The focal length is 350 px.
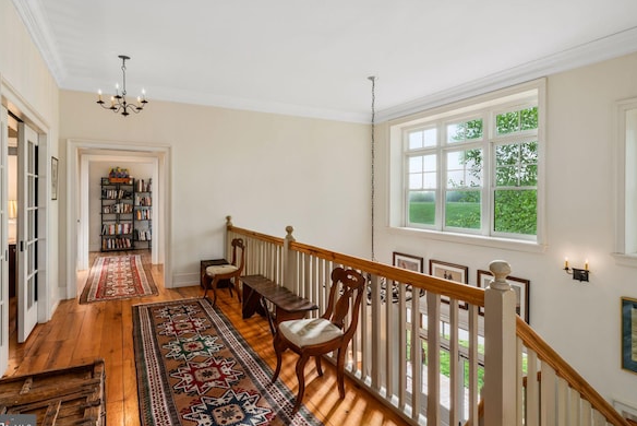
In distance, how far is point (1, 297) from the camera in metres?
2.21

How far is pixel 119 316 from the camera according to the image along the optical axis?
3.85 m

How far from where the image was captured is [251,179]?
218 inches

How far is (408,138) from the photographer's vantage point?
6.24 metres

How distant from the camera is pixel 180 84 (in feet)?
15.5

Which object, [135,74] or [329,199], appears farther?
[329,199]

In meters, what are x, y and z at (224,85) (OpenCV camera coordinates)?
(-1.29, -1.73, 4.75)

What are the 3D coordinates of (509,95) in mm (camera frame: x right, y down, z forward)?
(2374, -1459, 4427)

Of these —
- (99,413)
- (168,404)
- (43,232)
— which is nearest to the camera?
(99,413)

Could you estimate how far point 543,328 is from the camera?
407cm

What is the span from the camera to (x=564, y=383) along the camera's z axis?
189 cm

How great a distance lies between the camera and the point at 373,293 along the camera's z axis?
2.39 metres

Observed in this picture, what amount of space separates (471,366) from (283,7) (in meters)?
2.83

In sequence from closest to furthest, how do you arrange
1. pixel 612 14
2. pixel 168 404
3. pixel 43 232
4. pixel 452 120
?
pixel 168 404
pixel 612 14
pixel 43 232
pixel 452 120

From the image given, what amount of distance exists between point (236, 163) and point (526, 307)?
4.32 metres

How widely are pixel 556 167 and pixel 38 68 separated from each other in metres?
5.41

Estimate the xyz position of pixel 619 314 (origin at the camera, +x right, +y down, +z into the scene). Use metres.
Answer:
(2.85, 0.96, 3.46)

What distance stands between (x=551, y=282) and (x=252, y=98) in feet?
15.1

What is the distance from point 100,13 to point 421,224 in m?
5.10

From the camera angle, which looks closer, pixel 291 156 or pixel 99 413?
pixel 99 413

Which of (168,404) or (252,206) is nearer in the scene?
(168,404)

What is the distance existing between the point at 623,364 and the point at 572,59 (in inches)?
120

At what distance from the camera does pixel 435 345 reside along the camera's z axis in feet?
6.50
